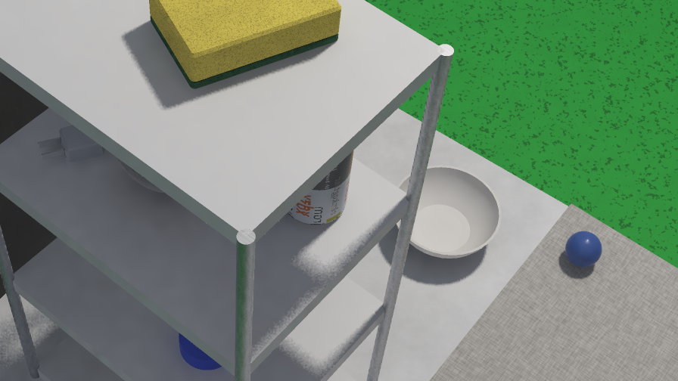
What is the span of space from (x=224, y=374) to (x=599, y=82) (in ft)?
6.290

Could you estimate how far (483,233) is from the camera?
4.448ft

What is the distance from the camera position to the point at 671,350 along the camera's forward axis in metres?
1.301

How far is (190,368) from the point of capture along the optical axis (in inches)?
40.39

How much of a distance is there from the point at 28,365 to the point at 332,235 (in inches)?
17.89

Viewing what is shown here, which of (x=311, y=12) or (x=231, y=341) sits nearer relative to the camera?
(x=311, y=12)

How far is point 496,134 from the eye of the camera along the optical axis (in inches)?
103.14

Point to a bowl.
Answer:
[453, 213]

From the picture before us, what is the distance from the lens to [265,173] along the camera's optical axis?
72.2 cm

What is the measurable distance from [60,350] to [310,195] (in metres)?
0.471

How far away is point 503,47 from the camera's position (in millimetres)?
2791

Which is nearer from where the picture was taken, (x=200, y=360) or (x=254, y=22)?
(x=254, y=22)

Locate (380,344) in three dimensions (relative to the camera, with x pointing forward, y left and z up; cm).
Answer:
(112.9, -4.1, -15.3)

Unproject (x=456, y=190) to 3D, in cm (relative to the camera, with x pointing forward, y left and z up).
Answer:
(139.0, -14.4, 0.0)

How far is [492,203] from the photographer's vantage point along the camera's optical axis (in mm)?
1360

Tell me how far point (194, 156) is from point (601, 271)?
0.762 metres

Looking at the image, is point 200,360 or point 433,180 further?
point 433,180

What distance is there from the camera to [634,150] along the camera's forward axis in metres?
2.625

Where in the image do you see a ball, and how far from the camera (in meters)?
[583, 249], 1.329 meters
